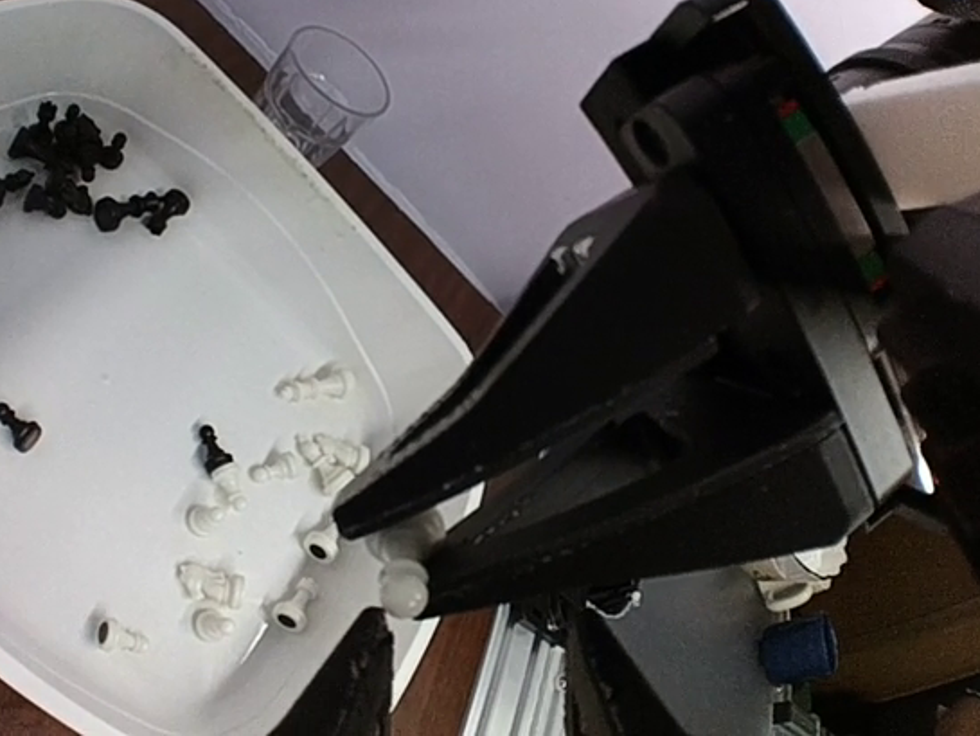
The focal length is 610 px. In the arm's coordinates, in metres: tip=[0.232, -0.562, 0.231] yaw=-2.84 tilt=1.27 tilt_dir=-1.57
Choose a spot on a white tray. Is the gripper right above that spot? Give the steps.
White tray: at (124, 339)
Going straight down, the gripper lands at: (148, 673)
Error right in the image ~ -0.058 m
Error up in the image ~ 0.154 m
Image right, in the arm's axes = (cos(yaw), sin(yaw)) = (cos(-2.84), sin(-2.84)) = (-0.955, -0.297)
Image up, in the arm's axes = (-sin(yaw), cos(yaw)) = (0.297, -0.955)
Move = error right * image right + error up * image up = -0.058 * (-0.955, -0.297) + 0.154 * (0.297, -0.955) = (0.101, -0.130) m
Goal = tip + move = (0.232, -0.562) + (0.101, -0.130) = (0.333, -0.692) m
Length of the move = sqrt(0.101**2 + (-0.130)**2) = 0.165 m
Lined up (within 0.02 m)? 0.165 >= 0.02, so no
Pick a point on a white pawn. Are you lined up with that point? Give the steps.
White pawn: at (288, 610)
Going straight down, the gripper lands at: (148, 673)
Error right in the image ~ 0.061 m
Error up in the image ~ 0.047 m
Image right, in the arm's axes = (cos(yaw), sin(yaw)) = (cos(-2.84), sin(-2.84)) = (-0.955, -0.297)
Image up, in the arm's axes = (-sin(yaw), cos(yaw)) = (0.297, -0.955)
Move = error right * image right + error up * image up = 0.061 * (-0.955, -0.297) + 0.047 * (0.297, -0.955) = (-0.044, -0.063) m
Goal = tip + move = (0.232, -0.562) + (-0.044, -0.063) = (0.188, -0.625) m
Length of the move = sqrt((-0.044)**2 + (-0.063)**2) = 0.077 m
Lined up (within 0.02 m)? 0.077 >= 0.02, so no
